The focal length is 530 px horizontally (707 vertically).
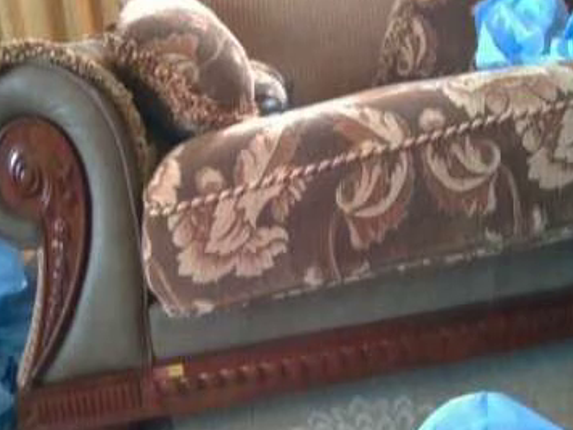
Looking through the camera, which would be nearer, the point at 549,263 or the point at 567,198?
the point at 567,198

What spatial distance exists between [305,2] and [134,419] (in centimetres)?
113.2

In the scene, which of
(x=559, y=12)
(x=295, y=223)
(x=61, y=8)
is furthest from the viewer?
(x=61, y=8)

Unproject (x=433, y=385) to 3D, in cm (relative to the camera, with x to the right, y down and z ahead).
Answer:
(31.9, 27.8, 112.9)

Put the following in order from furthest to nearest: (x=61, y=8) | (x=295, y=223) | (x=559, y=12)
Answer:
(x=61, y=8), (x=559, y=12), (x=295, y=223)

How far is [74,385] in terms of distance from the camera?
96.3 cm

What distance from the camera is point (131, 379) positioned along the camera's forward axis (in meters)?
0.974

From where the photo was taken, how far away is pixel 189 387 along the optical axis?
0.985 meters

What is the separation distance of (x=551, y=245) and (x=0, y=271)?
117.2 centimetres

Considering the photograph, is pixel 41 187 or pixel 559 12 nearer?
pixel 41 187

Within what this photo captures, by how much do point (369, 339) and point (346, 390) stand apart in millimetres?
166

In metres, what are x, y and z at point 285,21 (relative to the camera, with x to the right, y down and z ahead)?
(-0.005, -0.448, 1.686)

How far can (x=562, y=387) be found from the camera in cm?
108.0

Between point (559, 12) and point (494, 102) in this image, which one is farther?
point (559, 12)

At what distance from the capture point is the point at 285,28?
1.682 m

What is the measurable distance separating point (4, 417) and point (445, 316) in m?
0.952

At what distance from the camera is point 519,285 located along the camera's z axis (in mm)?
1046

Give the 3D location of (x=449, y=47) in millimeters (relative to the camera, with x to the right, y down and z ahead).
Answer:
(435, -332, 1458)

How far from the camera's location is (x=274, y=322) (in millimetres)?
995

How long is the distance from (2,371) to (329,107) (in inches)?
33.69

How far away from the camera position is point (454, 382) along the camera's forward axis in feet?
3.684

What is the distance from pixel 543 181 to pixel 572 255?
20.0cm

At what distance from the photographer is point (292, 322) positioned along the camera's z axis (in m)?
1.001
